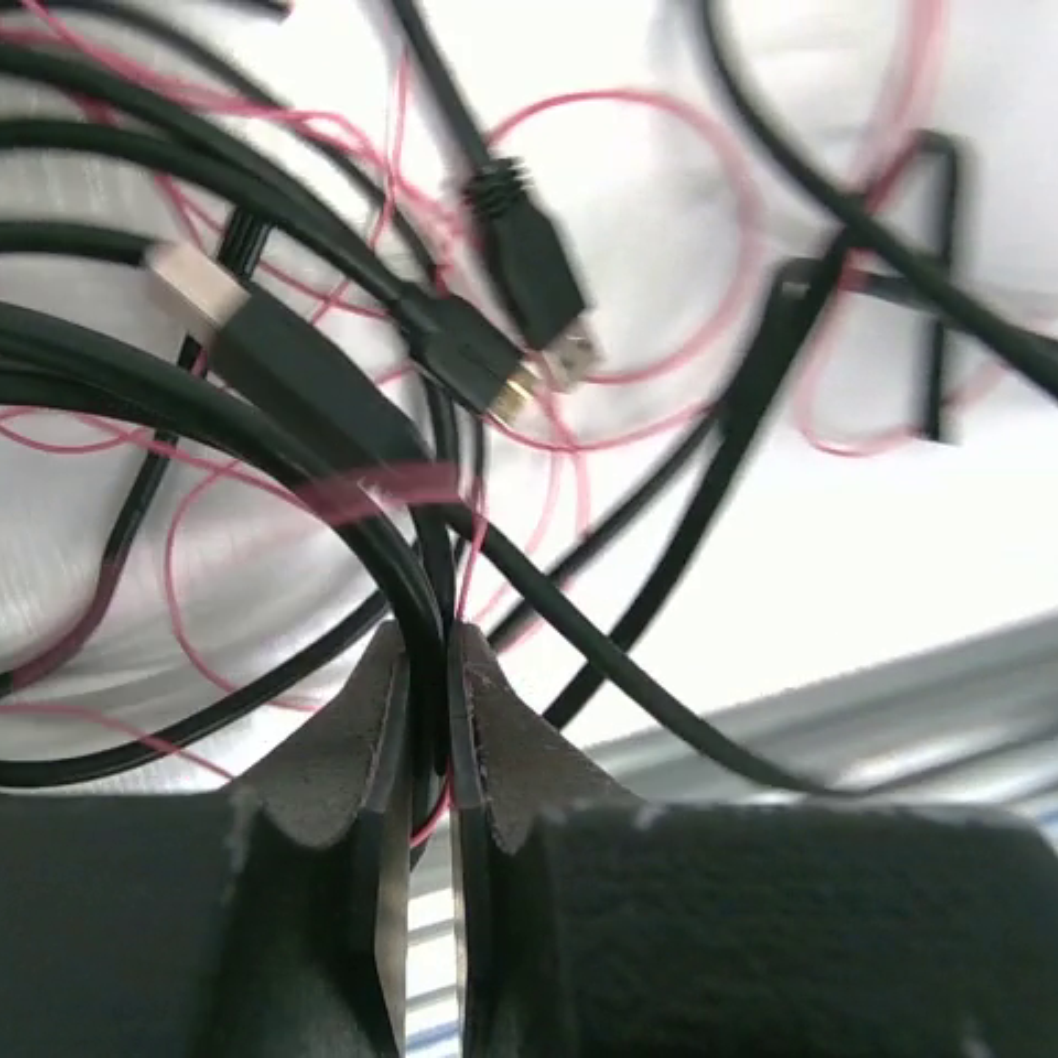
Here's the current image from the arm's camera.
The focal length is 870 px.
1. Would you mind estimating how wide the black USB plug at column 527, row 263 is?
0.6 in
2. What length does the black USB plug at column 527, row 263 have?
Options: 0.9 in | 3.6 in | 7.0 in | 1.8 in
1.8 in
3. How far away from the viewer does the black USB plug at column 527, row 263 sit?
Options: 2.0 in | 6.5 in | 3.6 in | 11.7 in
6.5 in
